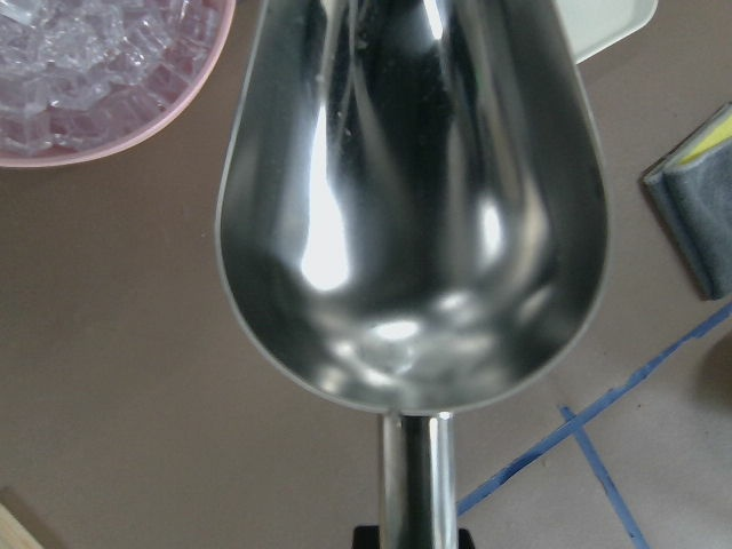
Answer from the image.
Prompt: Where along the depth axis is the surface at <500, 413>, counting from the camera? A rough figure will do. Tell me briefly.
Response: Looking through the camera, the surface at <500, 413> is about 40 cm away.

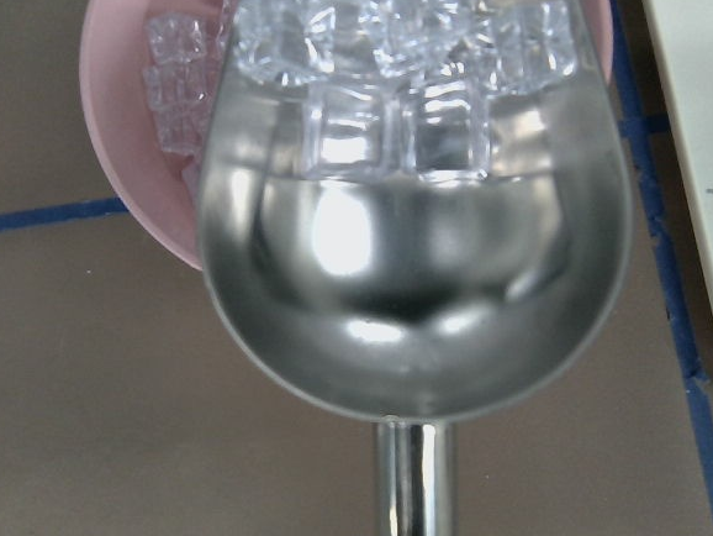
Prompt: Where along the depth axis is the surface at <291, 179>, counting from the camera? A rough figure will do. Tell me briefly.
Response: Looking through the camera, the surface at <291, 179> is about 15 cm away.

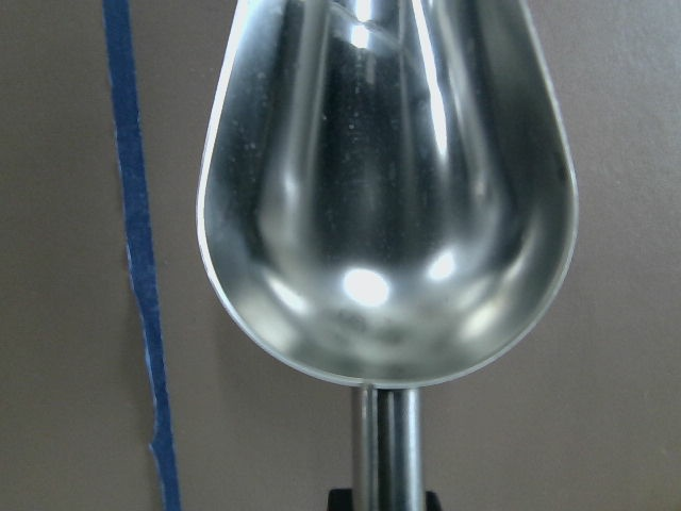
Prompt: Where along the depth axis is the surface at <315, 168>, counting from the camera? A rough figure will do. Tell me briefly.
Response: Looking through the camera, the surface at <315, 168> is about 15 cm away.

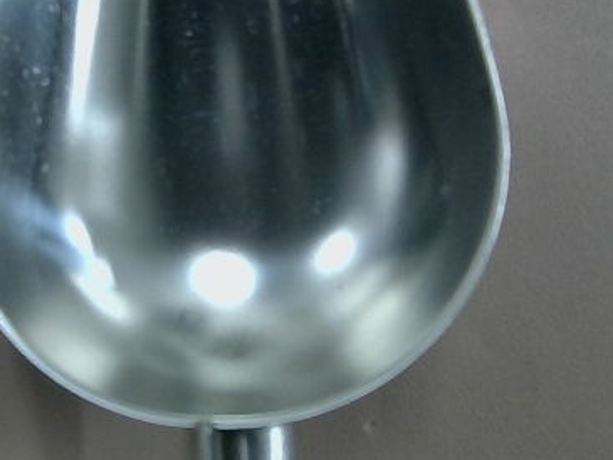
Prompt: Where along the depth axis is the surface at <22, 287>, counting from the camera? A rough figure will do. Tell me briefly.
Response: Looking through the camera, the surface at <22, 287> is about 16 cm away.

